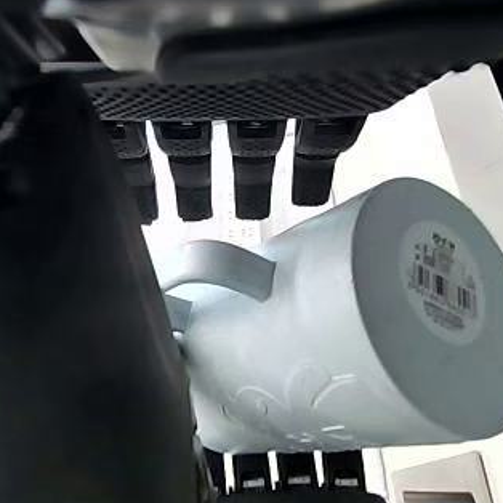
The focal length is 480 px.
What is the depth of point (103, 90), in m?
0.07
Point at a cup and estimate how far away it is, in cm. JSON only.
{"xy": [394, 319], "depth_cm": 11.9}
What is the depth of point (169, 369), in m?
0.07
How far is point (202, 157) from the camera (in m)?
0.13
